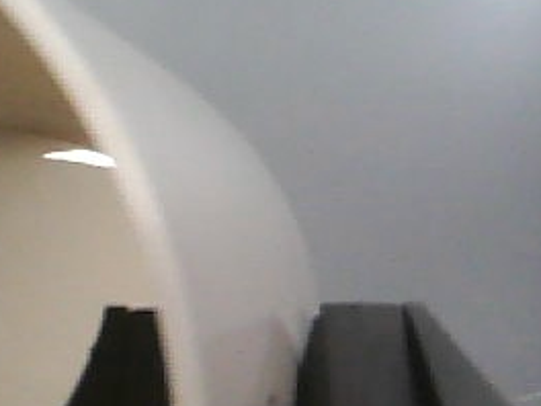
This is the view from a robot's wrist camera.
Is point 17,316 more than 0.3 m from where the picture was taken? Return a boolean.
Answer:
False
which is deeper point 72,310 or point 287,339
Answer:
point 72,310
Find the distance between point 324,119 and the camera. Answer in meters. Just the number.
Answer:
1.386
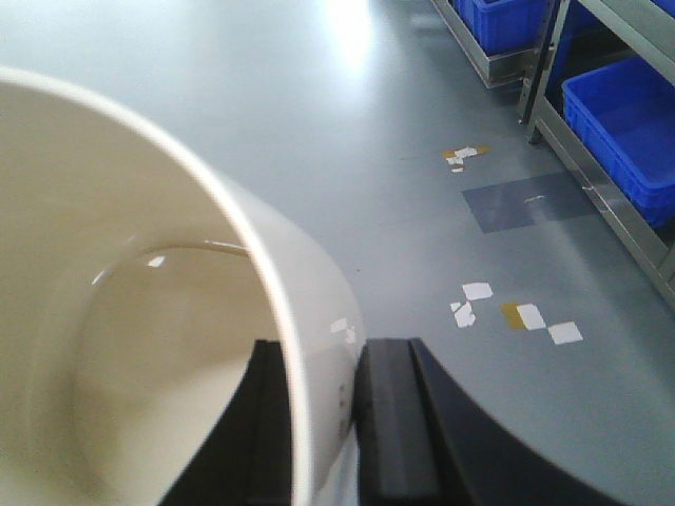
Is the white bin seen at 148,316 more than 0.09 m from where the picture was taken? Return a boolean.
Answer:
True
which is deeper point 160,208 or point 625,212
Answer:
point 625,212
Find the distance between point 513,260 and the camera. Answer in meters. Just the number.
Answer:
1.312
